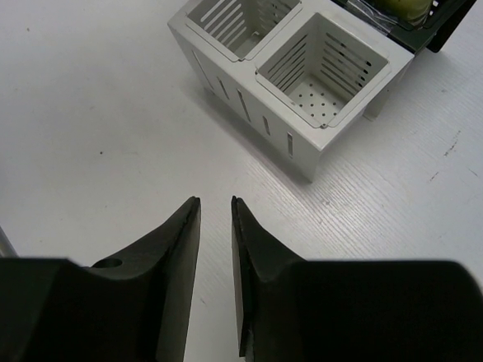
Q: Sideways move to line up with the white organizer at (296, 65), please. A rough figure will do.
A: Right 7 cm
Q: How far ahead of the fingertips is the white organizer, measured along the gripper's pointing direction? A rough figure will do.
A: 21 cm
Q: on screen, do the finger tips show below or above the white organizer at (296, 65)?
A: Below
